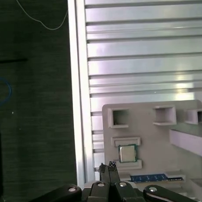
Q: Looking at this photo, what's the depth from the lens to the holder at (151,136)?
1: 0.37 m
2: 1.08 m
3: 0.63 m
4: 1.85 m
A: 1
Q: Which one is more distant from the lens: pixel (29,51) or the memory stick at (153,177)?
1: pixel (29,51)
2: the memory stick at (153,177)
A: 1
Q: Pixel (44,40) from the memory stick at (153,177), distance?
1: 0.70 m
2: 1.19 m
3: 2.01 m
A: 2
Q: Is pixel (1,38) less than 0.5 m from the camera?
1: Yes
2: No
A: 2
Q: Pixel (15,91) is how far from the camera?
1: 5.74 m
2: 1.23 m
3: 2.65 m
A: 2
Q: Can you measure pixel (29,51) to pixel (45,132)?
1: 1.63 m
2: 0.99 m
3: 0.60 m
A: 3
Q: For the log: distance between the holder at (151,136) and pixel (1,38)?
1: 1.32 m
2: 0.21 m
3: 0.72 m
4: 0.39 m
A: 1
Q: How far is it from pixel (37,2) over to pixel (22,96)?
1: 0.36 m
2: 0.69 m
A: 2
